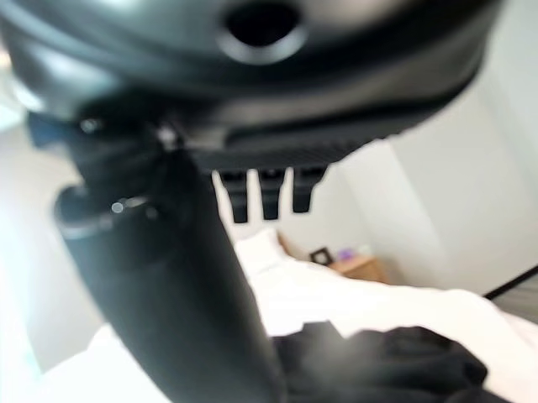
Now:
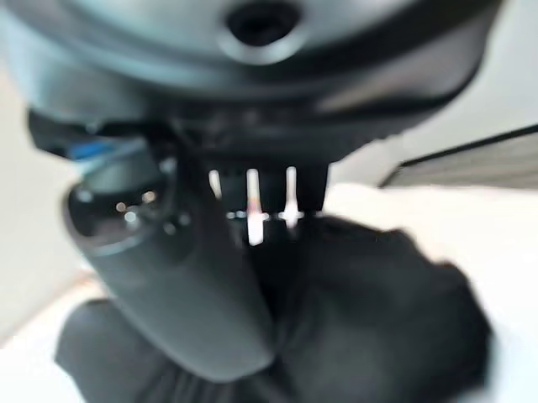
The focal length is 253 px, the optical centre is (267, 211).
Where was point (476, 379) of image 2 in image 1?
out of view
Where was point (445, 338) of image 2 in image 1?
out of view
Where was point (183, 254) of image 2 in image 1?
on the gripper
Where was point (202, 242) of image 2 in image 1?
on the gripper
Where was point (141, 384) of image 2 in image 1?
out of view
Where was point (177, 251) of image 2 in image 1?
on the gripper
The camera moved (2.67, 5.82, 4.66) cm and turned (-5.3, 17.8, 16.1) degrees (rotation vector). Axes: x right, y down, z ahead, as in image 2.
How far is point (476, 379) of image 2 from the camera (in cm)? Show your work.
Same point in image 1: out of view, so can't triangulate
Depth ≈ 12.0 cm
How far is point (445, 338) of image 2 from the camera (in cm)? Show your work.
Same point in image 1: out of view, so can't triangulate
Depth ≈ 11.4 cm
